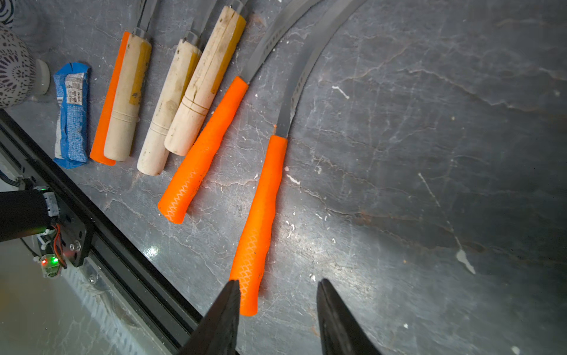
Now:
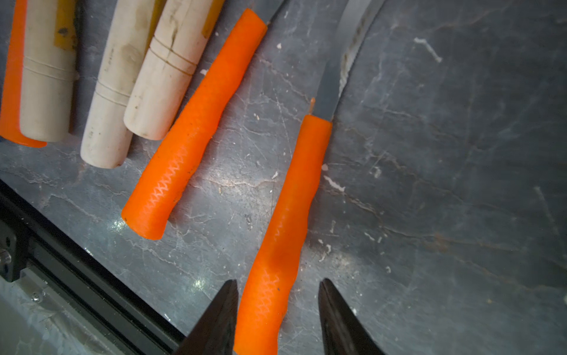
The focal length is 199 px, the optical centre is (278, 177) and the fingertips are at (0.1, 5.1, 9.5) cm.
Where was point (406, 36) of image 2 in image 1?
[327, 85]
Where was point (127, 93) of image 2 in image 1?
[167, 127]
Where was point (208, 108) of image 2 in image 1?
[214, 134]
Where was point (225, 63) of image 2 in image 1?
[224, 107]
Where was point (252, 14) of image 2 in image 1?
[239, 79]
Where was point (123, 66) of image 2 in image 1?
[166, 112]
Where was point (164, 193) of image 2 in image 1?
[183, 194]
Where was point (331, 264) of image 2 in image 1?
[295, 239]
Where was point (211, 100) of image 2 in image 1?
[215, 129]
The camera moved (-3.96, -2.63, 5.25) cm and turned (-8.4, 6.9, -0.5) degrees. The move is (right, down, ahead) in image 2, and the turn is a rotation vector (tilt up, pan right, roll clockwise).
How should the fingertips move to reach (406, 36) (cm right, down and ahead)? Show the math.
In image 1: (327, 85)
Lens distortion: small
Without the rotation = (327, 85) rotated by (8.4, -6.9, 0.5) degrees = (306, 50)
Shift in x = 306 - 406 = -100 px
Pixels from centre = 306 - 278 = 28 px
Depth = (focal length * move right - pixels from centre * move ahead) / shift = (199 * (-3.96) - 28 * 5.25) / (-100) = (-788.04 - 147) / (-100) = -935.04 / (-100) = 9.4 cm
Right of the camera ~ 6.0 cm
Down from the camera ~ -6.2 cm
From the fingertips = (right, down, depth) - fingertips = (6.0, -6.2, 9.4) - (0.1, 5.1, 9.5) = (5.9, -11.3, -0.1) cm
Would closing now pinch that exact spot? no
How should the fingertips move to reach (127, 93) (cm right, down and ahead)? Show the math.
In image 1: (167, 127)
Lens distortion: small
Without the rotation = (167, 127) rotated by (8.4, -6.9, 0.5) degrees = (127, 88)
Shift in y = 88 - 93 = -5 px, too small to triangulate
Depth ~ 11.7 cm
Right of the camera ~ -9.0 cm
Down from the camera ~ -4.6 cm
From the fingertips = (right, down, depth) - fingertips = (-9.0, -4.6, 11.7) - (0.1, 5.1, 9.5) = (-9.1, -9.7, 2.2) cm
Would closing now pinch that exact spot? no
